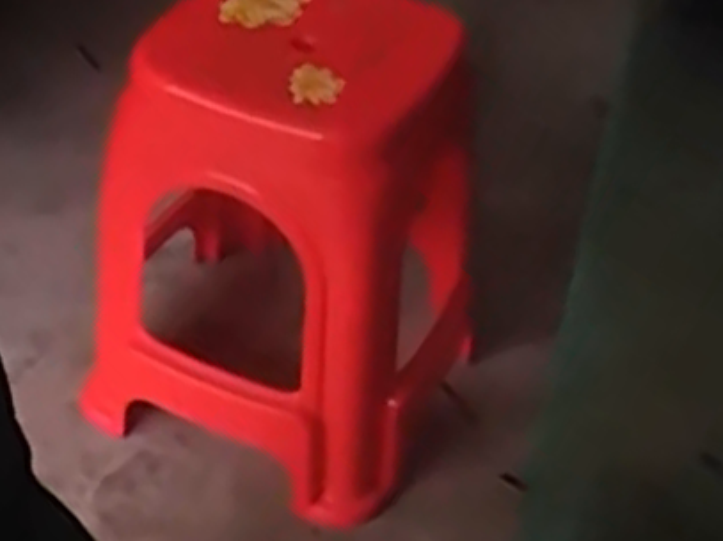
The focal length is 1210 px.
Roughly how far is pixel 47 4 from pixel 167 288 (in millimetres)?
777

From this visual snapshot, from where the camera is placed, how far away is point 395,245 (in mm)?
1263

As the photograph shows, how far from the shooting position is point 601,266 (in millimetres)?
794

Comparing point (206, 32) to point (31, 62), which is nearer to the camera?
point (206, 32)

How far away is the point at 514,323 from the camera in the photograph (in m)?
1.627

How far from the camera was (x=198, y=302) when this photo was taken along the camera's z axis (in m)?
1.637

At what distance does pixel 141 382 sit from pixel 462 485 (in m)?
0.376

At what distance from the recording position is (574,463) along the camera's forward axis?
66.8 centimetres

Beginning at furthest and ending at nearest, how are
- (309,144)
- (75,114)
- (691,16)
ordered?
(75,114), (309,144), (691,16)

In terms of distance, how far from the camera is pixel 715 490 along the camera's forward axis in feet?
2.169

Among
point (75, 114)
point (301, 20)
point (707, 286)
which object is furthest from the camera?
point (75, 114)

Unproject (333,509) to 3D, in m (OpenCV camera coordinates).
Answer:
(-0.031, 0.261, 1.319)

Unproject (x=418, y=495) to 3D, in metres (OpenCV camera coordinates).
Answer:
(0.064, 0.253, 1.361)

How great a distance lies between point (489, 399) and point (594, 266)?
638mm

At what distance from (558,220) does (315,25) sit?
1.617 ft

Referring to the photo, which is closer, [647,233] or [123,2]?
[647,233]

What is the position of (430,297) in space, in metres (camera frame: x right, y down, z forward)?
(0.088, 0.034, 1.541)

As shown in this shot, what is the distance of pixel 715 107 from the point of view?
1015 millimetres

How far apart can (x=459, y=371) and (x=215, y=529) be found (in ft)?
1.130

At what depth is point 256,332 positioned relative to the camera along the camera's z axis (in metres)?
1.597

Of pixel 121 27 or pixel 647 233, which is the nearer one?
pixel 647 233

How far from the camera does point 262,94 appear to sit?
3.775 feet

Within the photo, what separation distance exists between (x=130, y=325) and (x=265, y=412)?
0.587 ft
